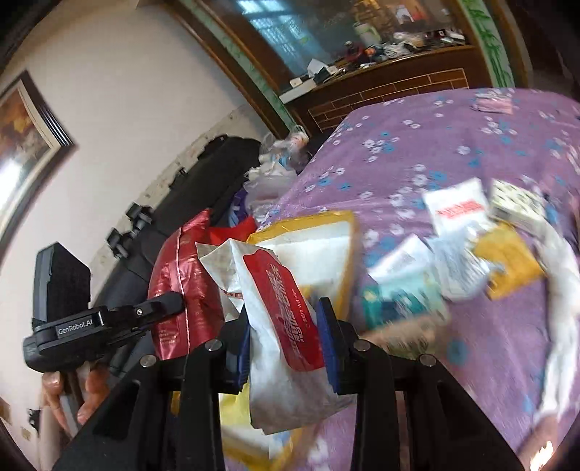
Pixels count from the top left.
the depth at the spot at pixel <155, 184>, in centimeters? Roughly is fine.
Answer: 116
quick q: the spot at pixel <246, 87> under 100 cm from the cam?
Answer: no
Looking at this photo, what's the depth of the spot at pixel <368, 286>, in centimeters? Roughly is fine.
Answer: 23
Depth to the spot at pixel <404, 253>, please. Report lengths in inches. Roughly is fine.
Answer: 9
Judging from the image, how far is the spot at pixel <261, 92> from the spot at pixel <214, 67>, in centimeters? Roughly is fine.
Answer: 50
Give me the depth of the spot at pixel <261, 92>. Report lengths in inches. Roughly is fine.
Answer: 54
